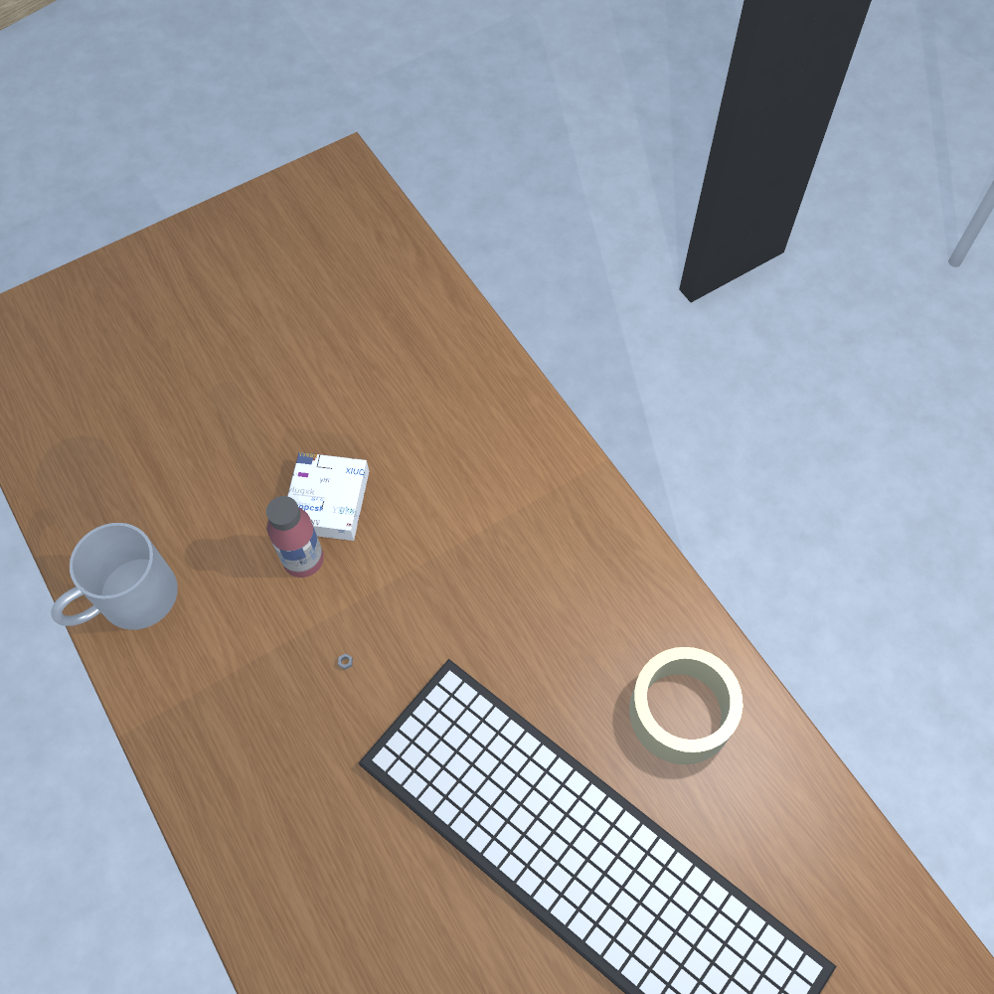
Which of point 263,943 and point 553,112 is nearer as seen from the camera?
point 263,943

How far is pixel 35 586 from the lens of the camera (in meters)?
2.10

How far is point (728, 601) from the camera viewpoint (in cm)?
206.5

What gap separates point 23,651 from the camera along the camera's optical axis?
6.680 feet

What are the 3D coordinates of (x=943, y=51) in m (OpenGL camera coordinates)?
(1.140, 1.138, -2.736)

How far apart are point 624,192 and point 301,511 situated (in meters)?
1.75

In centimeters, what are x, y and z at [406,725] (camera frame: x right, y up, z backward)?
(-8.5, -21.4, -100.6)

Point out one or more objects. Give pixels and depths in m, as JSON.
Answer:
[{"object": "box", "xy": [330, 492], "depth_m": 1.107}, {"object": "bottle", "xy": [293, 537], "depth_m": 1.018}]

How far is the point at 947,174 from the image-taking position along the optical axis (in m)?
2.55

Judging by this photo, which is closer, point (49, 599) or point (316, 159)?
point (316, 159)

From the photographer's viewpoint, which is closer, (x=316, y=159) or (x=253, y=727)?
(x=253, y=727)

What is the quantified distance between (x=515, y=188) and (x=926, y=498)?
116.9 cm

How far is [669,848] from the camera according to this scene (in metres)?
0.95

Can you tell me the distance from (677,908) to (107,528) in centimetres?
63.1

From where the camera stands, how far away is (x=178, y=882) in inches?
72.62

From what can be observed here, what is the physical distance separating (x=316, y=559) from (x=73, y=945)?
1132 millimetres

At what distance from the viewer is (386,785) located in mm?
985

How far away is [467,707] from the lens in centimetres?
101.6
